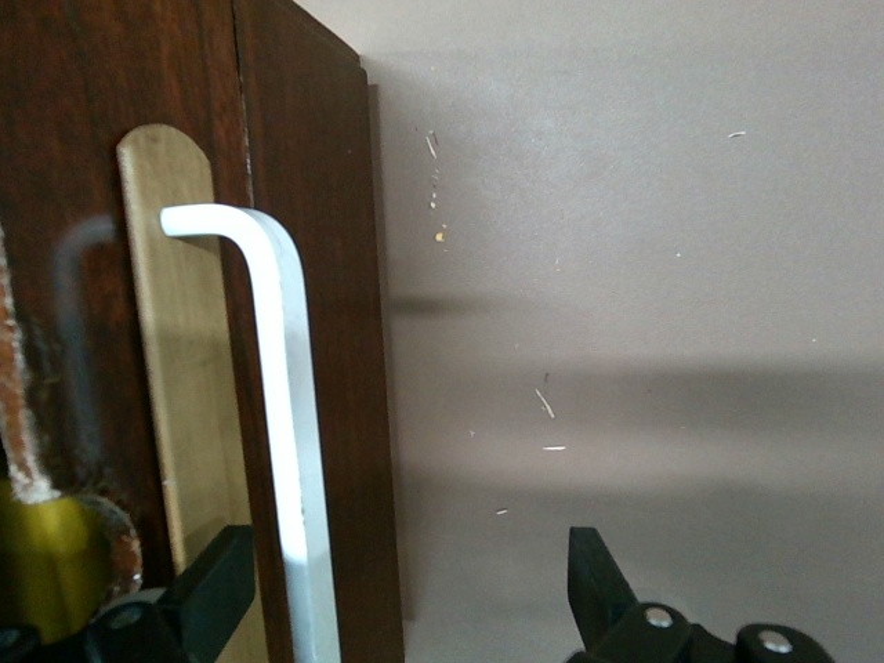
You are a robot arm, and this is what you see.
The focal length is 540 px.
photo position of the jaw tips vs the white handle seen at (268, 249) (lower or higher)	lower
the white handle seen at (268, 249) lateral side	left
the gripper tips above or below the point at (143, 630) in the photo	above
